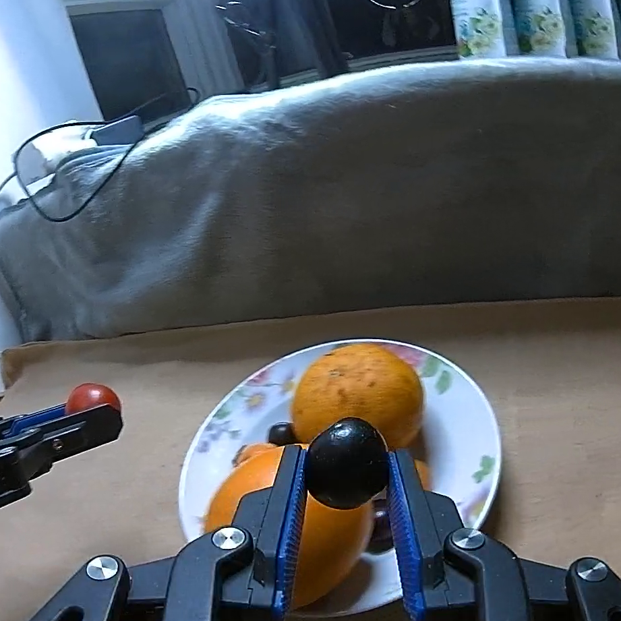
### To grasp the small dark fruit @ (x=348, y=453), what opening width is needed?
2.6 cm

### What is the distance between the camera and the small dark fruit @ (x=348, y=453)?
11.3 cm

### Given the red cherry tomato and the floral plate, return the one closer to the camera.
the red cherry tomato

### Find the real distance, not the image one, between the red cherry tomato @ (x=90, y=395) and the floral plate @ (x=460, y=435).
19.4 cm

